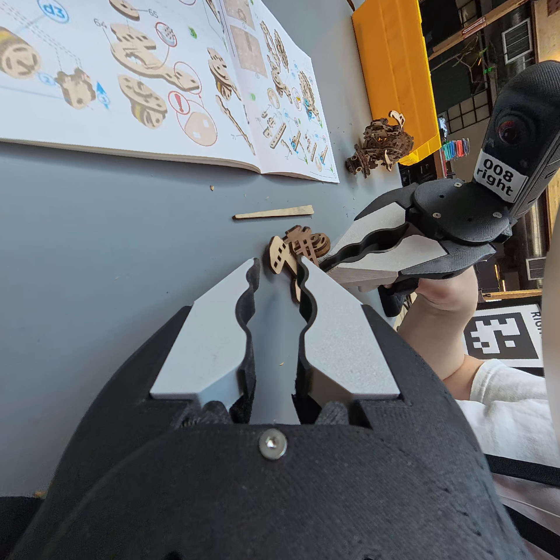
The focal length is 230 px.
1. How much distance separates the camera from pixel (215, 64), in cm?
Its depth is about 13.6 centimeters.
2. distance camera pixel (369, 415)
[cm]
About 5.9 centimeters from the camera.
3. In terms of distance to the camera, which is greater: pixel (526, 108) or pixel (15, 409)?
That's pixel (526, 108).
4. Measure the straight-line distance from pixel (15, 409) to pixel (380, 346). [cm]
Roughly 11.2 centimeters.
